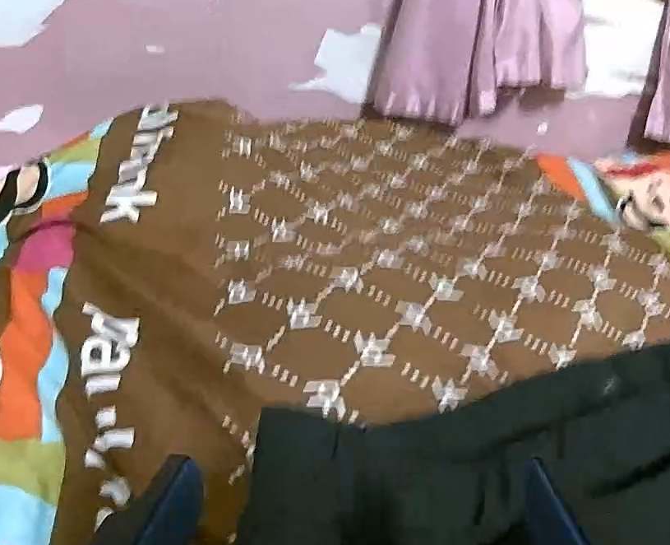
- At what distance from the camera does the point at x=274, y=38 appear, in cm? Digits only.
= 92.4
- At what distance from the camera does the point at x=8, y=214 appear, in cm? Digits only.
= 64.4
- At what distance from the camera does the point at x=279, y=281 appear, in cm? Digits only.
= 49.7
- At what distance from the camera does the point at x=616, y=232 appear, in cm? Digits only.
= 61.6
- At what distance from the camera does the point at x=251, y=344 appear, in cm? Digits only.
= 42.5
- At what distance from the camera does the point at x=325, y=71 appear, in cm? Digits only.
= 98.5
